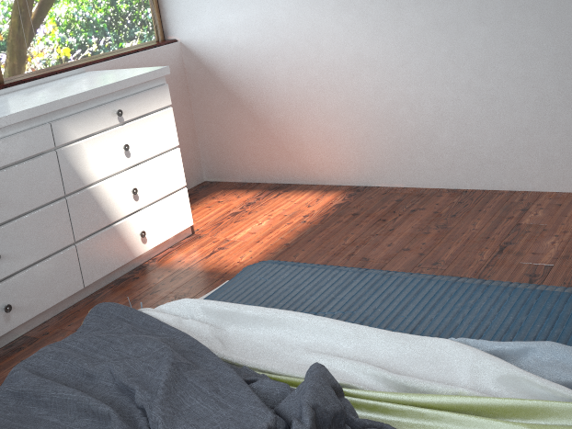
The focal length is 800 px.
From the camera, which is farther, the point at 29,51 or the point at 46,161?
the point at 29,51

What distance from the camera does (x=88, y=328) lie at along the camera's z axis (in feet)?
7.64

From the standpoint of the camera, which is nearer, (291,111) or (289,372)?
(289,372)

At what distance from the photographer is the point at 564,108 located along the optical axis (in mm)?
3758

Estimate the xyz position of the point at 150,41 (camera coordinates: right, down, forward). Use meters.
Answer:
(-0.83, -1.05, 4.83)

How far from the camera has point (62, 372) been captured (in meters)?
2.09

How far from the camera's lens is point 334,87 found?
4.40 metres

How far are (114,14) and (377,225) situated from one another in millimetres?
1993

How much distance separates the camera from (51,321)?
11.4 feet

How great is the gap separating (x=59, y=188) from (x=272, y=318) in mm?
1560

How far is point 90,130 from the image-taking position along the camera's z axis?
3.55 meters

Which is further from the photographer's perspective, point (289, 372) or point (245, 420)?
point (289, 372)

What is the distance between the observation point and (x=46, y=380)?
1.99 m

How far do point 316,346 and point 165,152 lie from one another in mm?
2064

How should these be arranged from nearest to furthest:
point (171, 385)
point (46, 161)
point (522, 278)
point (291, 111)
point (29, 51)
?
point (171, 385) < point (522, 278) < point (46, 161) < point (29, 51) < point (291, 111)

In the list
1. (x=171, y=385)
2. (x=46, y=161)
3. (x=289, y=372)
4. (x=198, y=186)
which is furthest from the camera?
(x=198, y=186)

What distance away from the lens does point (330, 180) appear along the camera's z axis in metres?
4.63

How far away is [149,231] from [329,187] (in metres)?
1.15

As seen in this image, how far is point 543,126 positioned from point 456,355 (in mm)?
2231

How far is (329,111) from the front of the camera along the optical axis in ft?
14.7

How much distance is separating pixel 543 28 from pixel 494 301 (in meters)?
1.86

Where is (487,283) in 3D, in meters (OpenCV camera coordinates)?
(0.60, 0.20, 2.43)

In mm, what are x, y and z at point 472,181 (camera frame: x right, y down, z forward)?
(964, -171, 4156)
